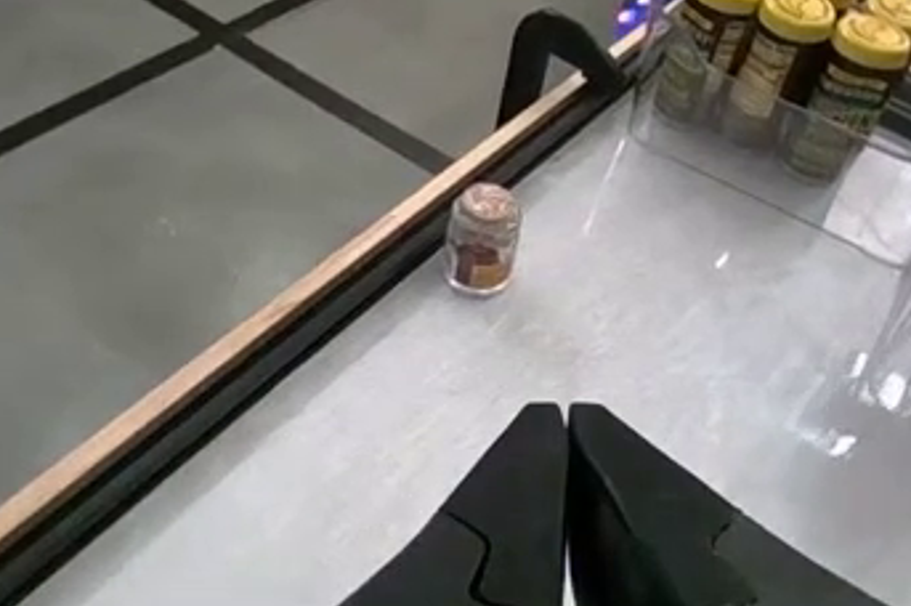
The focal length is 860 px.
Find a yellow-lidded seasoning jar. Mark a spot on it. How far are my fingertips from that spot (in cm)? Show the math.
Where the fingertips would meet: at (571, 447), depth ≈ 11.0 cm
Yellow-lidded seasoning jar: at (867, 62), depth ≈ 55.2 cm
Ahead = object depth - fingertip depth = 55.2 - 11.0 = 44.2 cm
Right of the fingertips ≈ 23.2 cm
Down from the fingertips ≈ -17.0 cm
Straight-line distance = √(ahead² + right² + down²) = √(44.2² + 23.2² + (-17.0)²) = 52.7 cm
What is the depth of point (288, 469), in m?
0.422
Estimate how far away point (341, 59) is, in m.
2.158
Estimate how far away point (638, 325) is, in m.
0.513
